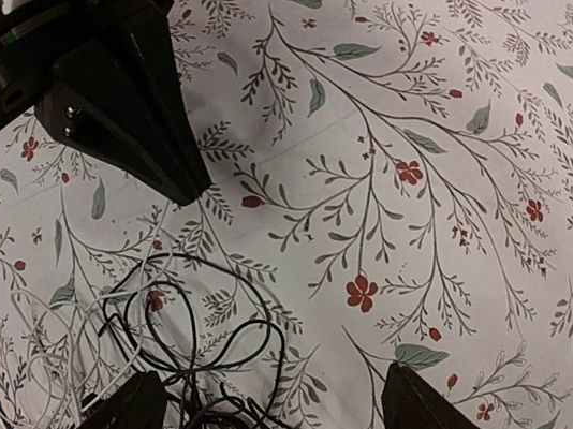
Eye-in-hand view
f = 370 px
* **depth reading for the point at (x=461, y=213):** 20.0 centimeters.
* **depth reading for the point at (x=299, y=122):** 21.6 centimeters.
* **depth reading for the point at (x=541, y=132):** 20.9 centimeters.
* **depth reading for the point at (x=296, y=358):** 18.7 centimeters.
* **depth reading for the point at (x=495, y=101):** 21.5 centimeters.
